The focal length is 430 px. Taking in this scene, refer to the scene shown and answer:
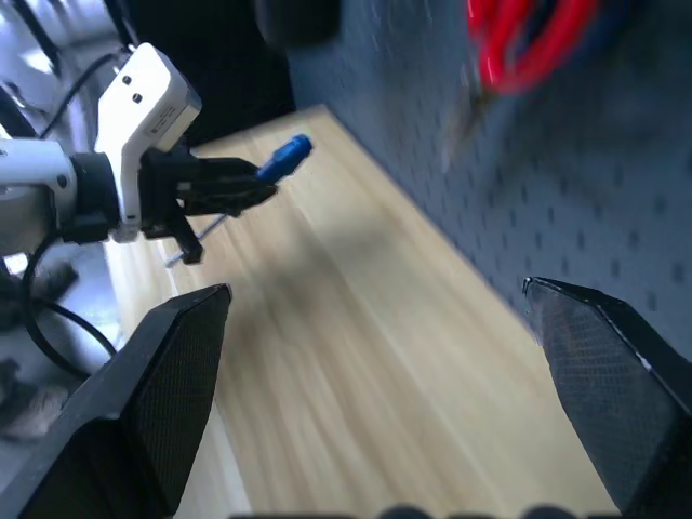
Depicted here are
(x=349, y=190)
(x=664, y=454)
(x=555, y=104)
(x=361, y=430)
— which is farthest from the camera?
(x=349, y=190)

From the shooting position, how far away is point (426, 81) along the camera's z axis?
1.053ft

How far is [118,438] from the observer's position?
0.06 metres

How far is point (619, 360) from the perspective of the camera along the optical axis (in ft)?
0.23

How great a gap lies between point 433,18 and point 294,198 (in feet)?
0.70

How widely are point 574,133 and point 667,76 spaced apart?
0.170 ft

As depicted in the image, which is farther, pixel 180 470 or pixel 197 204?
pixel 197 204

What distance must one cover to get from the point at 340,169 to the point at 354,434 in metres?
0.28

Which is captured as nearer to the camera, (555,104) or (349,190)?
(555,104)

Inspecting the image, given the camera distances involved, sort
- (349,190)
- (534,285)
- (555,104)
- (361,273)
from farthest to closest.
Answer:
(349,190) → (361,273) → (555,104) → (534,285)

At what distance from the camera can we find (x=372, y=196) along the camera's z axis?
0.43m

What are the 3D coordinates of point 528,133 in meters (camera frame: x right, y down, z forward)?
(0.109, -0.074, 0.247)

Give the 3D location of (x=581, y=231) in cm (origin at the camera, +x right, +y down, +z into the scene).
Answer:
(13.6, -1.7, 24.2)

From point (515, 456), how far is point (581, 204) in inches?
6.38

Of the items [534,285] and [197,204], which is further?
[197,204]

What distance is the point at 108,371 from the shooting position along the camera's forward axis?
0.218 ft

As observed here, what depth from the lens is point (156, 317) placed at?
0.259 ft

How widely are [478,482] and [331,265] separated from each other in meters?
0.20

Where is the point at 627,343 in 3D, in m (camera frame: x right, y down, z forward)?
(0.047, 0.013, 0.069)

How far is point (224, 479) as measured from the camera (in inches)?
10.80

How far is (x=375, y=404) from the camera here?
29.8 cm

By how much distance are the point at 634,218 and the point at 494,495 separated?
0.18m

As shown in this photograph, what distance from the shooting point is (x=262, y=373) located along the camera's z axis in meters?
0.32
